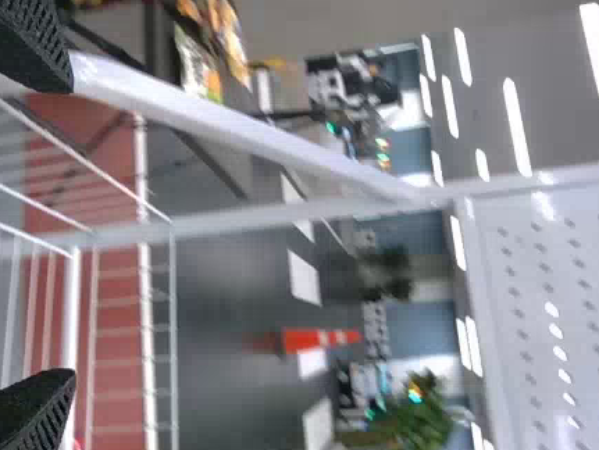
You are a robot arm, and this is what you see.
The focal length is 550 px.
[request] Pixel (556, 318) to pixel (592, 181), how far? (Unit: centimeters)
[reply] My estimate is 9.9 cm.
[request] Looking at this photo, what's the depth of pixel (592, 181)? (Unit: centimeters)
[reply] It's 37.9 cm away.
[request] please estimate depth for pixel (46, 29)
(Unit: centimeters)
[reply] The camera is 12.7 cm from pixel (46, 29).
[request] How far back from the lens is pixel (546, 209)? (Unit: centimeters)
[reply] About 38.3 cm.
[request] Estimate the distance between the camera and pixel (556, 318). (Unit: centimeters)
[reply] Its depth is about 36.7 cm.
